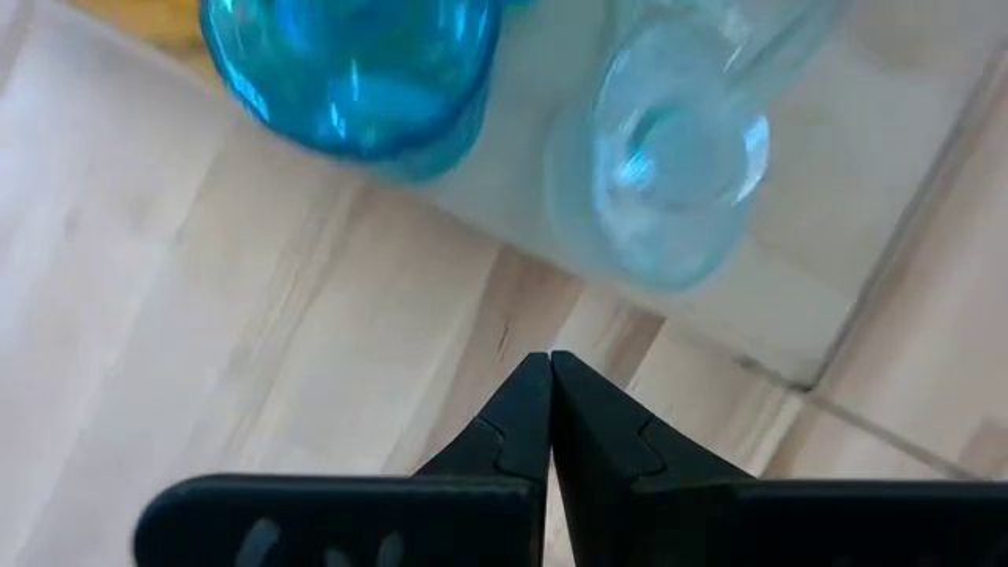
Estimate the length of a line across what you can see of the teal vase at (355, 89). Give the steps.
Real span ≈ 5.3 cm
Edges: (230, 89), (487, 89)
Apparent span = 487 - 230 = 257 px
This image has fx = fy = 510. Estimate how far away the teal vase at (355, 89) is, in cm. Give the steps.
Distance = focal length * real span / apparent span = 510 * 5.3 / 257 = 10.5 cm
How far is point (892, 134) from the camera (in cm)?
20.2
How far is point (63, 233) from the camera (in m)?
0.228
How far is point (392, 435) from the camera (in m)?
0.251
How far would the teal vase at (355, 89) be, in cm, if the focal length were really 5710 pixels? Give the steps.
Distance = focal length * real span / apparent span = 5710 * 5.3 / 257 = 117.8 cm
